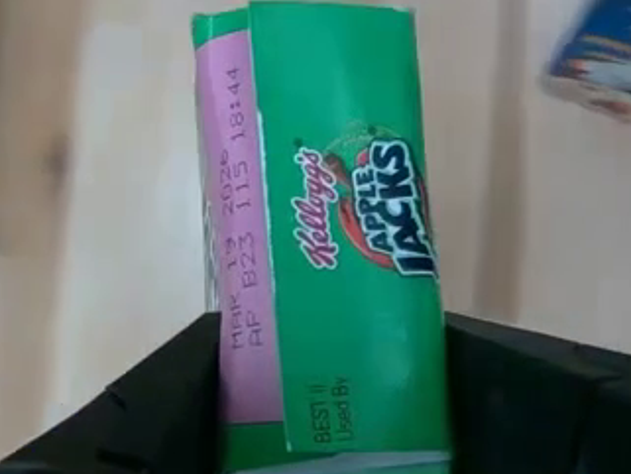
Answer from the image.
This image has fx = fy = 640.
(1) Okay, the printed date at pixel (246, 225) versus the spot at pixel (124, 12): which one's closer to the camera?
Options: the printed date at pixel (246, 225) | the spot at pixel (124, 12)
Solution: the printed date at pixel (246, 225)
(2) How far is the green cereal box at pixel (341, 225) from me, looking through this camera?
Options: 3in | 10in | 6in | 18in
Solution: 3in
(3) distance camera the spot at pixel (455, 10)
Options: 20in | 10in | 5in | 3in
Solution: 10in
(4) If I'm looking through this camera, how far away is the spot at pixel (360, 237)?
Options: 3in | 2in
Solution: 3in
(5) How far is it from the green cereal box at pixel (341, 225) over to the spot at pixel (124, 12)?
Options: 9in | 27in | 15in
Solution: 9in
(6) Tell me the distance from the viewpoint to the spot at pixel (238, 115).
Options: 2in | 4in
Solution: 4in
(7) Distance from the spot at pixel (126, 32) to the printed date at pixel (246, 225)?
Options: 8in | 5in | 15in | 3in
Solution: 8in
